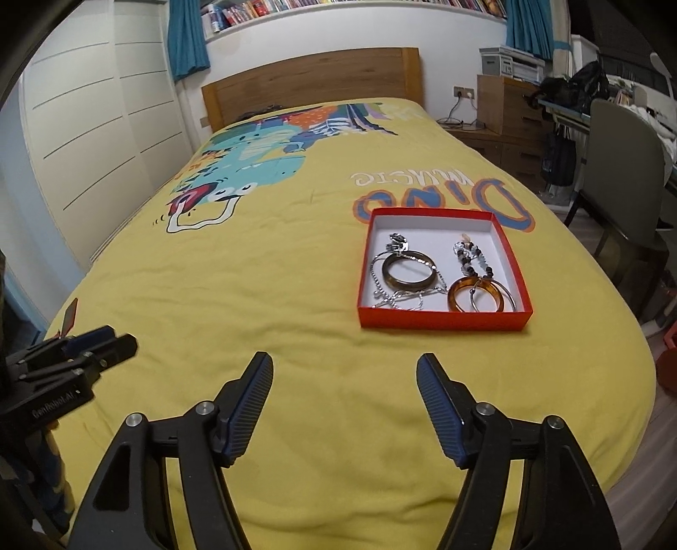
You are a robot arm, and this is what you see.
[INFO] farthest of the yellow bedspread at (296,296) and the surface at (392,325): The yellow bedspread at (296,296)
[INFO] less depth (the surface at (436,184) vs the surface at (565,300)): The surface at (565,300)
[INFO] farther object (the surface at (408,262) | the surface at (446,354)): The surface at (408,262)
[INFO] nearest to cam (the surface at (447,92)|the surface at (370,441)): The surface at (370,441)
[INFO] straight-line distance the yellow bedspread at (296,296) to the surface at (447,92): 196.0 centimeters
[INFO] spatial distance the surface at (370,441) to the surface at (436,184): 51.3 centimeters
